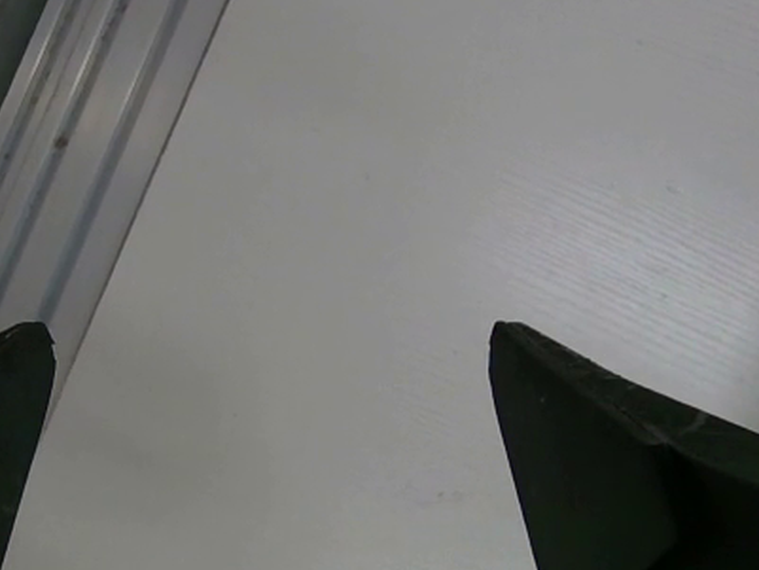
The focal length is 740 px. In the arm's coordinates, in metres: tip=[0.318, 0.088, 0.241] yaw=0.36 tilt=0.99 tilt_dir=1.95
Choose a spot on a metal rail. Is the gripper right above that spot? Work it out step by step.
Metal rail: at (91, 114)
Going straight down, the gripper lands at: (301, 334)
Gap right in the picture ≈ -0.114 m
Gap up in the picture ≈ 0.120 m
Picture right, in the arm's axes = (cos(yaw), sin(yaw)) = (cos(0.36), sin(0.36)) = (0.936, 0.352)
Picture up, in the arm's axes = (-sin(yaw), cos(yaw)) = (-0.352, 0.936)
Move = gap right × picture right + gap up × picture up = -0.114 × (0.936, 0.352) + 0.120 × (-0.352, 0.936) = (-0.149, 0.072) m
Goal = tip + move = (0.318, 0.088) + (-0.149, 0.072) = (0.169, 0.160) m
Distance to move = √((-0.149)² + 0.072²) = 0.165 m
Lined up (within 0.02 m)? 0.165 ≥ 0.02, so no
